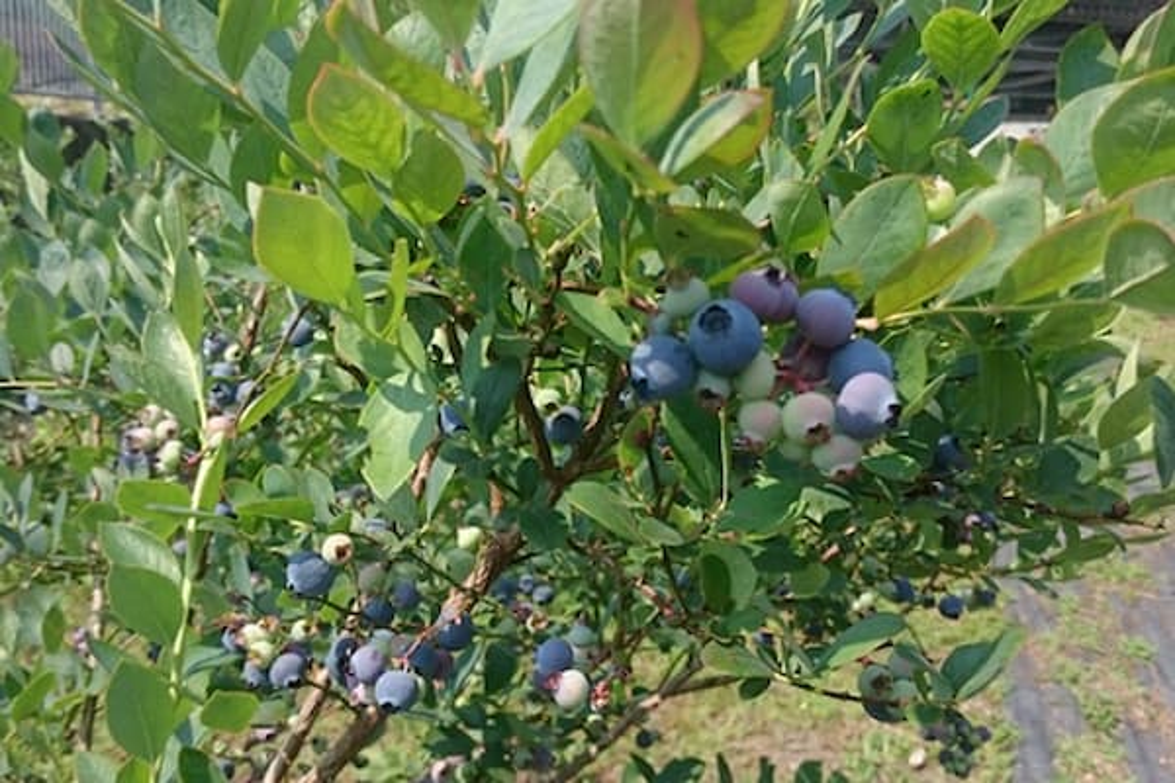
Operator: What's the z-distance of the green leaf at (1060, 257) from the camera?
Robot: 36.7 centimeters
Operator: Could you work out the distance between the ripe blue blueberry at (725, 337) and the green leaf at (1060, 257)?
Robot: 7.3 centimeters
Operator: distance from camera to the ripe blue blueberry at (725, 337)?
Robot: 35.9 centimeters
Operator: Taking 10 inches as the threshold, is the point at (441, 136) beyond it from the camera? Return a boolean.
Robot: True
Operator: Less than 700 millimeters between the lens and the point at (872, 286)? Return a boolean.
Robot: True
